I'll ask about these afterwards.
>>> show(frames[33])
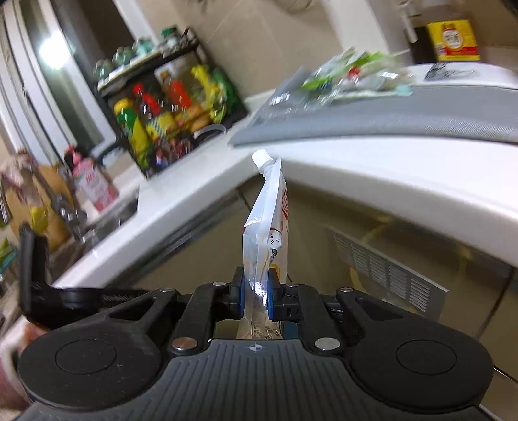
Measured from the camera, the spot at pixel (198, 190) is 38.7 cm away.
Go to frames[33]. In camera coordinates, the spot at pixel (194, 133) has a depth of 72.9 cm.
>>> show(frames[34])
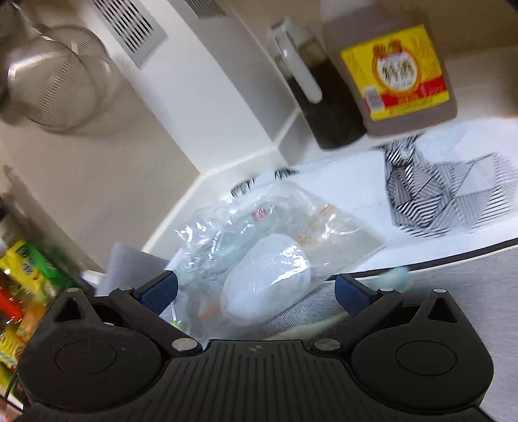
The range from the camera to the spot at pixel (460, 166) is 14.4 cm.
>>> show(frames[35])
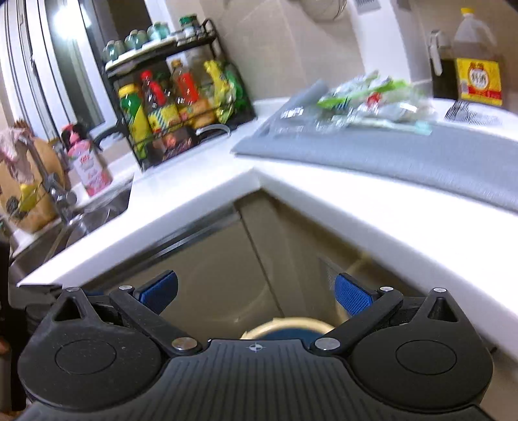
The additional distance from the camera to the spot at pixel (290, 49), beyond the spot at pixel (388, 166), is 24.1 cm.
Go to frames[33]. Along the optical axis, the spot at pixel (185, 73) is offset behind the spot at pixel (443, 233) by 68.8 cm.
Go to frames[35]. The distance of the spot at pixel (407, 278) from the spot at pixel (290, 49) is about 54.1 cm.
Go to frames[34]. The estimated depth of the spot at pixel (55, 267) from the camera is 38.2 cm.
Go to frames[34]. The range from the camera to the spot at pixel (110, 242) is 26.7 cm.
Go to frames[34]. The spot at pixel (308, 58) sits 25.0 cm from the camera.
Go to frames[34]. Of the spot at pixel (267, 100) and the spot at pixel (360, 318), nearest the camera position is the spot at pixel (360, 318).
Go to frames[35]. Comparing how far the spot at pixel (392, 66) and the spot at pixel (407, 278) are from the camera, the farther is the spot at pixel (392, 66).
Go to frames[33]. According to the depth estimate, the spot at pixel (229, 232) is 44.4 cm from the camera.
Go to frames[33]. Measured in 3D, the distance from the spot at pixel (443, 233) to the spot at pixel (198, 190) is 34.4 cm.
